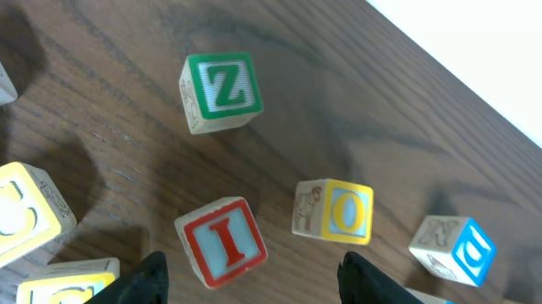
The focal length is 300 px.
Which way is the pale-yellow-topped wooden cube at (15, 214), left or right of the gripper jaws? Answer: Going by the photo, left.
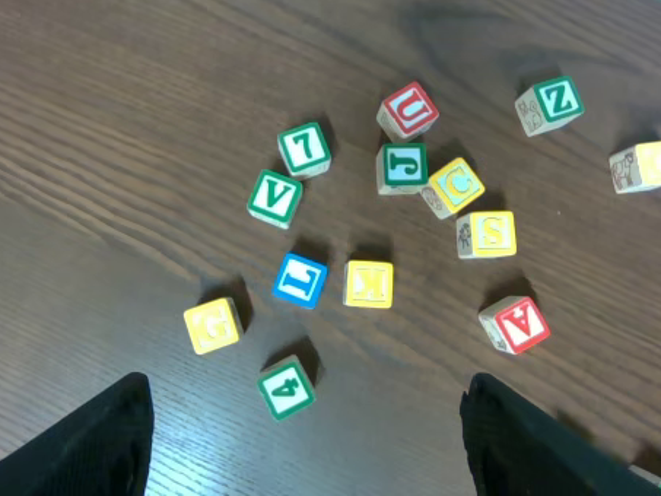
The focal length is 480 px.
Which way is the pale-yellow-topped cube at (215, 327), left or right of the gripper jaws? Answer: Going by the photo, left.
